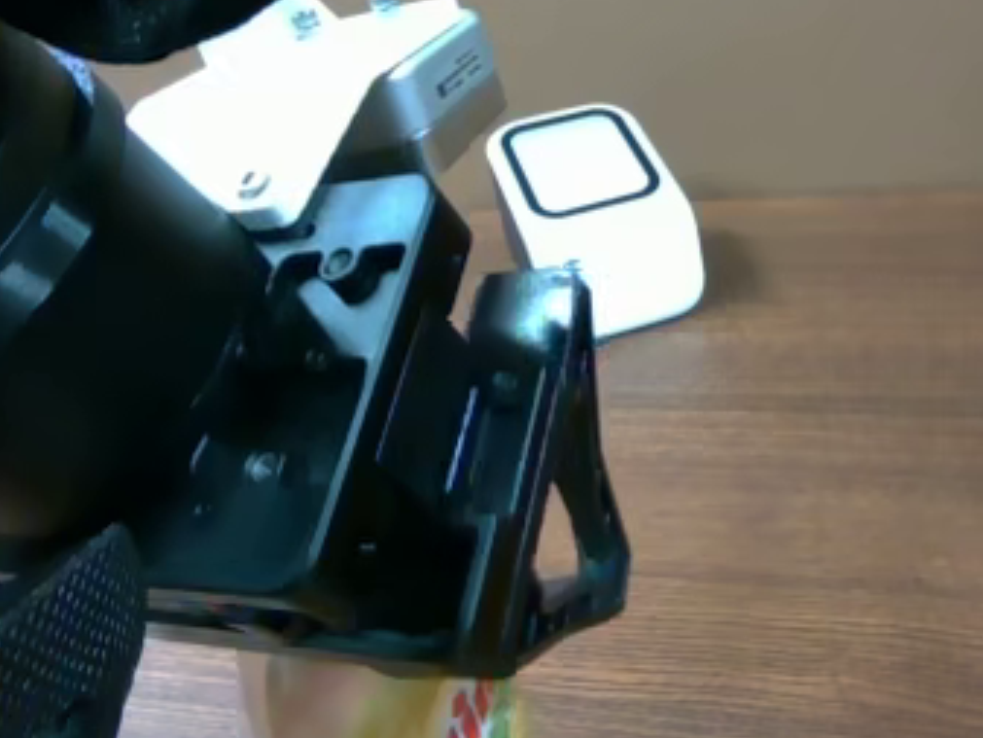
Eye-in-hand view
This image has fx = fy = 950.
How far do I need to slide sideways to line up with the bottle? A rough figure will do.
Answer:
left: 49 millimetres
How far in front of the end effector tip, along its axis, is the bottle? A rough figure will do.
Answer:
49 millimetres
